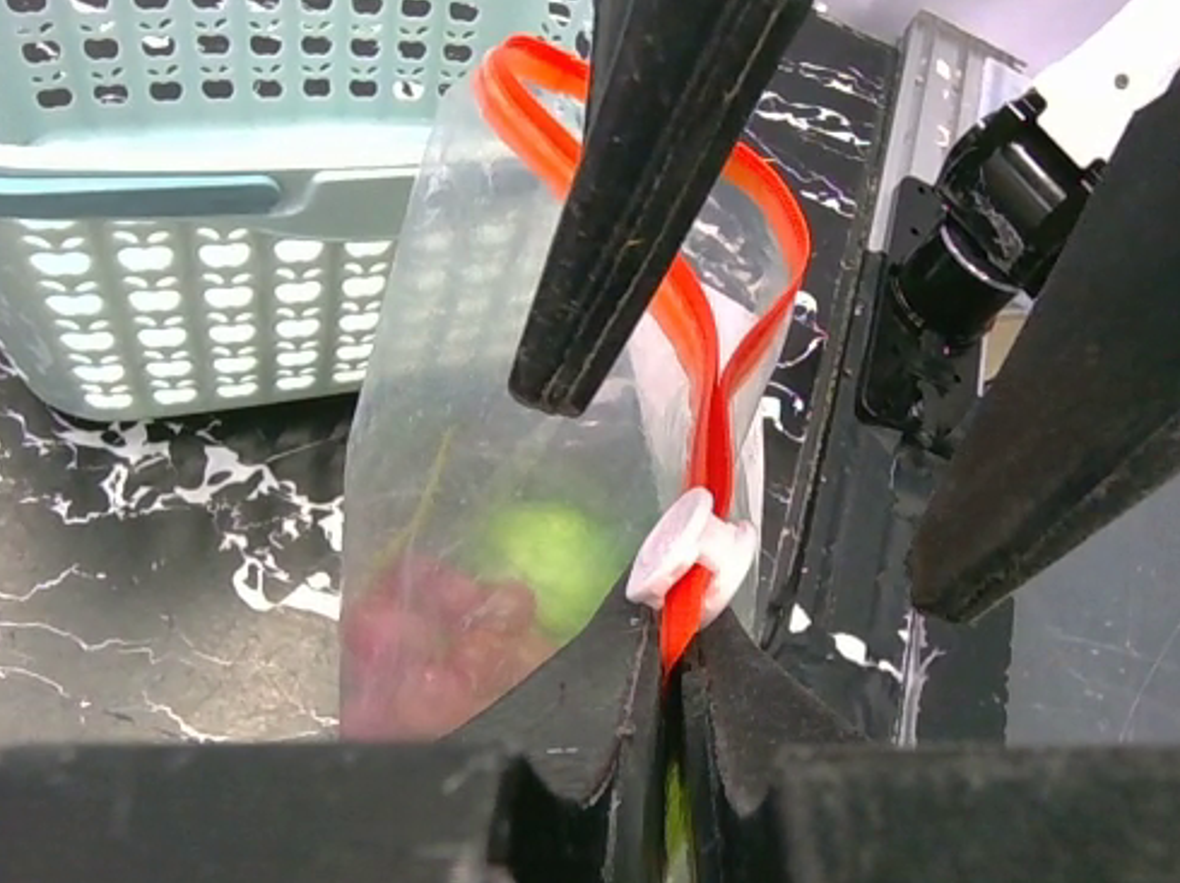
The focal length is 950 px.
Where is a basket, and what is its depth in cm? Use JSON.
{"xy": [189, 75], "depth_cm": 42.1}
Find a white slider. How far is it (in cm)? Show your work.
Location: (687, 540)
Opposite edges: (651, 534), (739, 590)
Apparent span = sqrt((739 - 651)^2 + (590 - 534)^2) = 104 px
Physical span: about 1.2 cm
Distance from the camera = focal length * physical span / apparent span = 950 * 1.2 / 104 = 11.0 cm
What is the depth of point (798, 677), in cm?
43.0
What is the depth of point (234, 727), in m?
0.340
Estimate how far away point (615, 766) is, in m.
0.071
